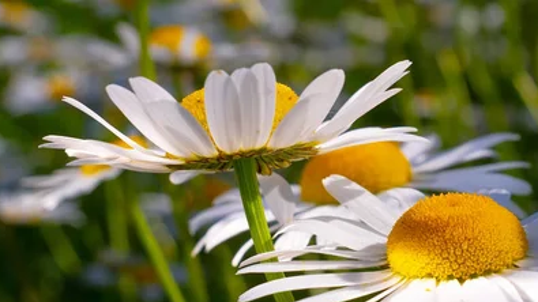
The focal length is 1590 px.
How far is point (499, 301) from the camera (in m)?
0.17
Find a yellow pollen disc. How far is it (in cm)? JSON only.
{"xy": [455, 238], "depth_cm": 18.3}
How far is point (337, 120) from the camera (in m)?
0.19
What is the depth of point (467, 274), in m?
0.18
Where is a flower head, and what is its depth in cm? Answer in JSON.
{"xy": [465, 278], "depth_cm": 18.2}
